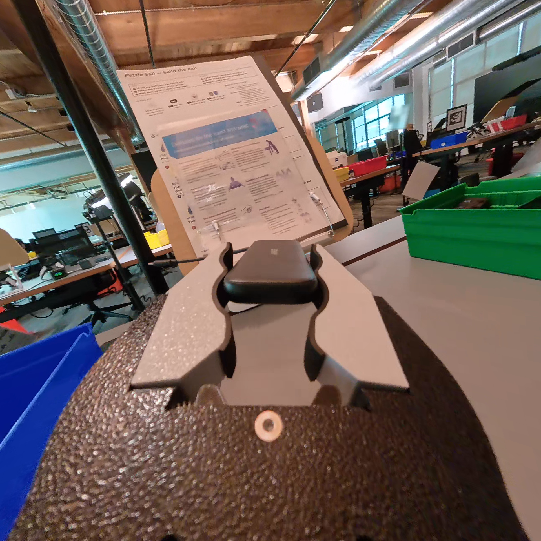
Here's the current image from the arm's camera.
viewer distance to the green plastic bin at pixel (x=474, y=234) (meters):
0.4
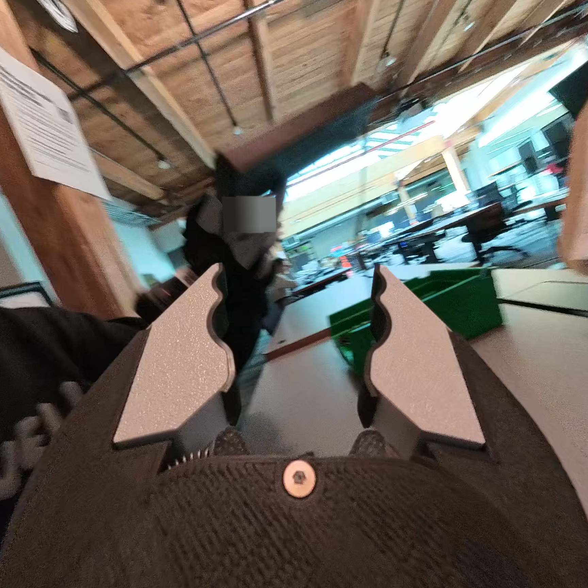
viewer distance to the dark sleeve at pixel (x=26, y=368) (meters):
0.3
